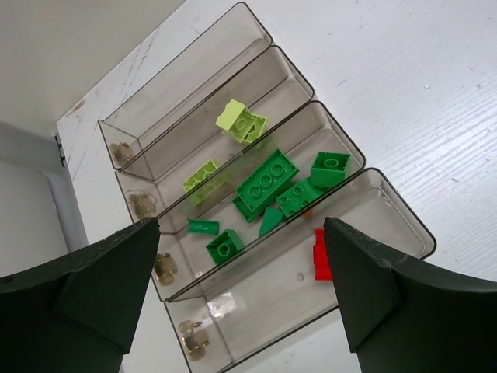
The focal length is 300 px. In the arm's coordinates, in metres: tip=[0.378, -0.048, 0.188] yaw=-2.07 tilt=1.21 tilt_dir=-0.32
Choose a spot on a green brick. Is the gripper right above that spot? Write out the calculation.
Green brick: at (227, 245)
Where the gripper would land: (314, 249)
Gap right in the picture ≈ -0.090 m
Gap up in the picture ≈ 0.008 m
Picture right, in the arm's axes = (cos(yaw), sin(yaw)) = (cos(-2.07), sin(-2.07)) = (-0.479, -0.878)
Picture up, in the arm's axes = (-sin(yaw), cos(yaw)) = (0.878, -0.479)
Move = gap right · picture right + gap up · picture up = -0.090 · (-0.479, -0.878) + 0.008 · (0.878, -0.479) = (0.050, 0.075) m
Target = tip + move = (0.378, -0.048) + (0.050, 0.075) = (0.428, 0.027) m
Length of the move = √(0.050² + 0.075²) = 0.090 m
Lined up (within 0.02 m)? 0.090 ≥ 0.02, so no
